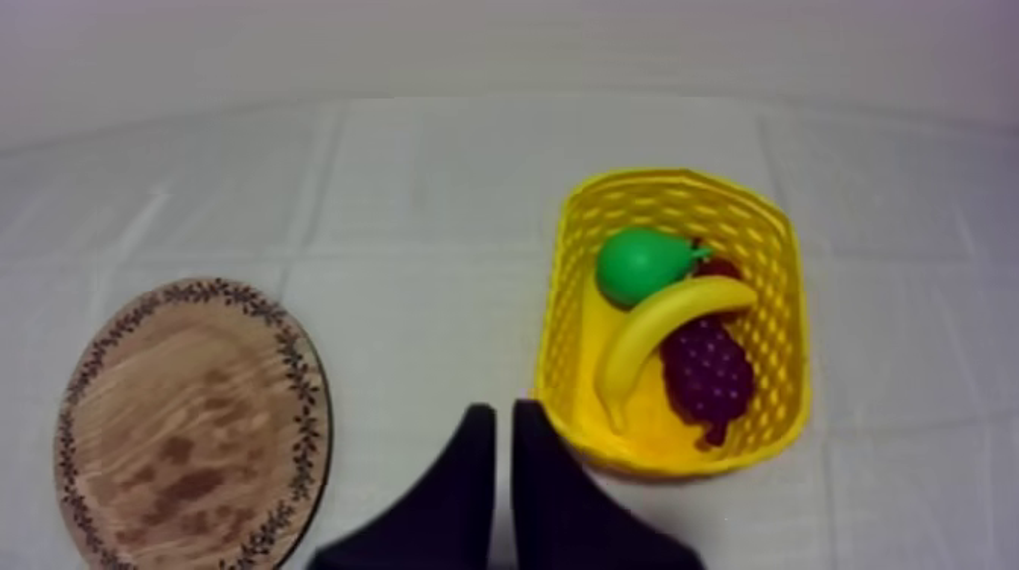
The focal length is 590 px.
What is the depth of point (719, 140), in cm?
57.6
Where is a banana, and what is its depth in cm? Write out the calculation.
Position in the image: (658, 337)
Endpoints: (597, 391), (725, 278)
Span in pixels = sqrt((725 - 597)^2 + (391 - 278)^2) = 171 px
Real span ≈ 12.8 cm
Distance from the camera = focal length * real span / span in pixels = 590 * 12.8 / 171 = 44.2 cm
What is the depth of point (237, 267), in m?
0.522
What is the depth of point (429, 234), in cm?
53.1
